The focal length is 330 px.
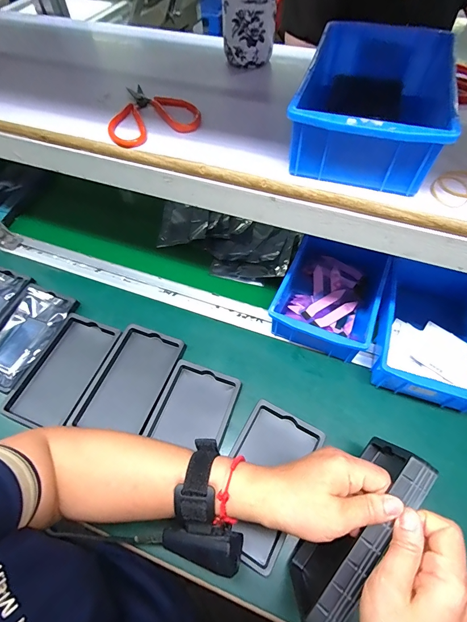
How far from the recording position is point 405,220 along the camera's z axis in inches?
11.96

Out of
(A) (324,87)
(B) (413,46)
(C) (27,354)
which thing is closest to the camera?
(B) (413,46)

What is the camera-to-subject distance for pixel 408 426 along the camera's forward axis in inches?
16.38

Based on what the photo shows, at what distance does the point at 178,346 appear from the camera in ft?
1.53

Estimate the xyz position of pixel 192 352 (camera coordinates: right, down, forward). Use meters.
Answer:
(-0.061, 0.061, 0.489)

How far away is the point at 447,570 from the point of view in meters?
0.23

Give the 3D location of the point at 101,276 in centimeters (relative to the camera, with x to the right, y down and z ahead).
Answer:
(-22.4, -5.9, 56.3)

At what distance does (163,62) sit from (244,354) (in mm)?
441

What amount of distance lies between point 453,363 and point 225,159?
38.6 centimetres

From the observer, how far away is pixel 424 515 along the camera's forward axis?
0.26 meters

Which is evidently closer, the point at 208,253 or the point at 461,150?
the point at 461,150

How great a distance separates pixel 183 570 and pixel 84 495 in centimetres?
14.5

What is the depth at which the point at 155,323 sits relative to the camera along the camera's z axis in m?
0.51

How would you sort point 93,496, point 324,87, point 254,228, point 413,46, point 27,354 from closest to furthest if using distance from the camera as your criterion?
point 93,496
point 413,46
point 324,87
point 27,354
point 254,228

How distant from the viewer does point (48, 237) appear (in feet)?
2.04

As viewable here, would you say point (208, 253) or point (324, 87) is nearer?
point (324, 87)

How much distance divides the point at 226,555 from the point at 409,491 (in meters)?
0.16

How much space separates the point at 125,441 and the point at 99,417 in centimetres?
13.1

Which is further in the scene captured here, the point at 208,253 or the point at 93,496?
the point at 208,253

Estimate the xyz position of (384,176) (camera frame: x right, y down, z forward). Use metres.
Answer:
(0.133, -0.118, 0.294)

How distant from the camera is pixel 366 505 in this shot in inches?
10.21

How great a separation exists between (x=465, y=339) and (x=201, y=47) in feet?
1.81

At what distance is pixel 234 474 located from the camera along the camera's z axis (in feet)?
0.92
